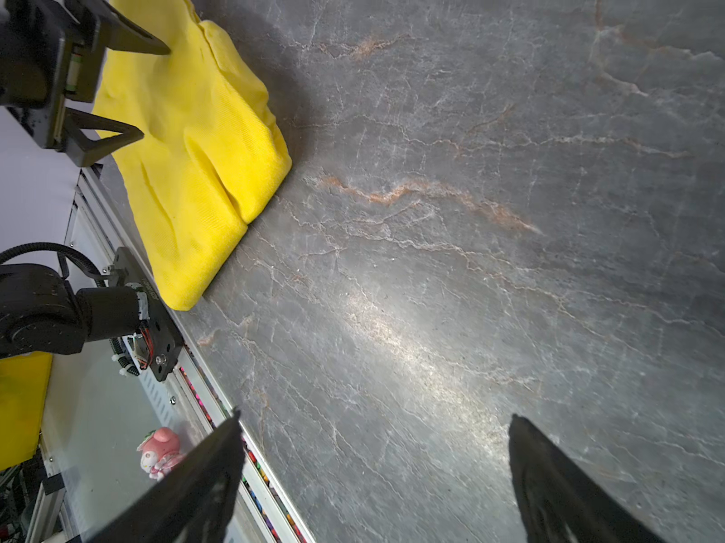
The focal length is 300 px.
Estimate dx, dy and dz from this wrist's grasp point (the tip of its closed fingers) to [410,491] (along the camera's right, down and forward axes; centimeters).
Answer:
(3.2, 9.8, 12.4)

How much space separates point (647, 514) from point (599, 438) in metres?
0.04

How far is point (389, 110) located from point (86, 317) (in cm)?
39.2

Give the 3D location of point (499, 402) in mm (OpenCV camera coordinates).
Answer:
(85, 75, 187)

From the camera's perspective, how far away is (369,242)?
234mm

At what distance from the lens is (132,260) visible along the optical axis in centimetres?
43.8

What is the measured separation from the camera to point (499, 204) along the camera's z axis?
18.4 centimetres

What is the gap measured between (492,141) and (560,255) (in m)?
0.08

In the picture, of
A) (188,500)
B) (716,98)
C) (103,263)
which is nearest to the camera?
(188,500)

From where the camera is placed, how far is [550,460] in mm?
74

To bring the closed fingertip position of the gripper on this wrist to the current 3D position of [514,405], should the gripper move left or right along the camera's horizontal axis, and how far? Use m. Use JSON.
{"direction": "right", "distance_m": 0.089}

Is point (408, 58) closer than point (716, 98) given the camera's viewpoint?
No

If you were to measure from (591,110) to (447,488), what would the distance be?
0.23 metres

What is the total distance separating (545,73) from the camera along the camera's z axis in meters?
0.17

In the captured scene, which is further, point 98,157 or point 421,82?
point 98,157

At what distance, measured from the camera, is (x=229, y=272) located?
32.4cm

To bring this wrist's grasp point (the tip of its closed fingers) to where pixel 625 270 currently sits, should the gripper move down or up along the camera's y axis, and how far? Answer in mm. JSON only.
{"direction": "up", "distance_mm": 50}

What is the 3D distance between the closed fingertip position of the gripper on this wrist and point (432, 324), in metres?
0.12

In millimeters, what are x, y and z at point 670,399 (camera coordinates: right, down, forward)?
(151, 59, 146)

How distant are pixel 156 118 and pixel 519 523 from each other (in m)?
0.46

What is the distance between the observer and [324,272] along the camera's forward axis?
258 millimetres

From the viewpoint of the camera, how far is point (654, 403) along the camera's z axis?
0.15m

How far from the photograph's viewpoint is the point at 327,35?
251mm

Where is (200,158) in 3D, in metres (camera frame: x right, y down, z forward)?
(-0.155, -0.102, 0.296)

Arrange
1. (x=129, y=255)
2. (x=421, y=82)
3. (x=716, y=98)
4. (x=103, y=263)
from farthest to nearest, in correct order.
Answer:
1. (x=103, y=263)
2. (x=129, y=255)
3. (x=421, y=82)
4. (x=716, y=98)

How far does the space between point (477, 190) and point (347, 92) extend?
130 mm
